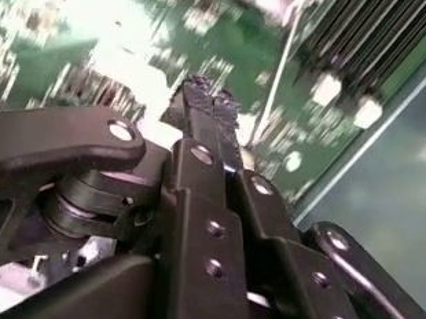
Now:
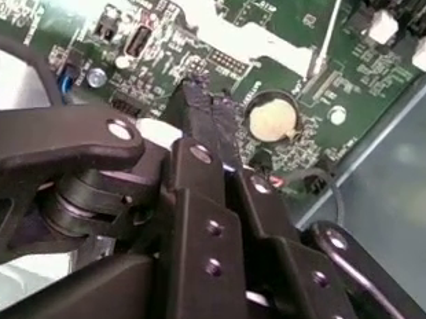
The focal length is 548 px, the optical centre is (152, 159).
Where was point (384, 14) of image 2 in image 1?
[328, 76]
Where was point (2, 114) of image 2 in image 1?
on the gripper
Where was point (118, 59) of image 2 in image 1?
hidden
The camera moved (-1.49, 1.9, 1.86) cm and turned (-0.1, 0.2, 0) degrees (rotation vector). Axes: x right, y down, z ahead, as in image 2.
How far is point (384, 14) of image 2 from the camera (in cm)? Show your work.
Match in image 1: (328, 76)
Lens distortion: small
With the camera's turn undone = (328, 76) rotated by (0.1, -0.2, 0) degrees = (326, 75)
Disparity in y = 75 − 14 = 61 px
Pixels from centre = 75 − 159 = -84 px
Depth = (focal length × move down − pixels from centre × move ahead) / disparity = (548 × 1.9 − (-84) × 1.86) / 61 = (1041.2 − (-156.24)) / 61 = 1197.44 / 61 = 19.6 cm
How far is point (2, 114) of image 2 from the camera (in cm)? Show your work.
Match in image 1: it moves with the camera, so can't triangulate
Depth ≈ 9.9 cm
